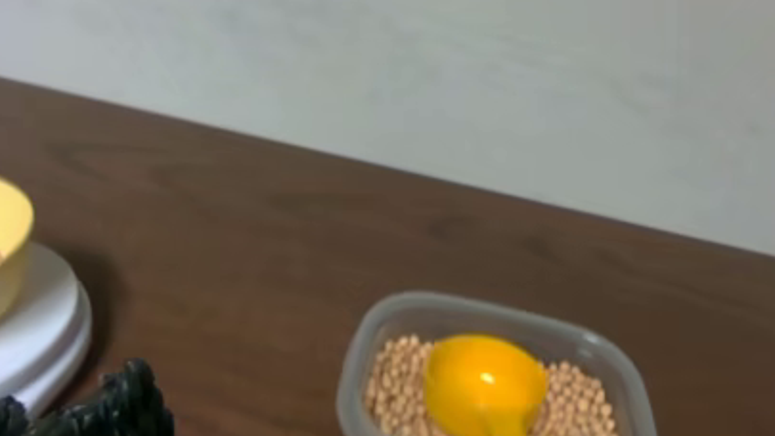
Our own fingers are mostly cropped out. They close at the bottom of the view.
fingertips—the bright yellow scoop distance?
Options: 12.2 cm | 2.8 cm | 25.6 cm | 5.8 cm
25.6 cm

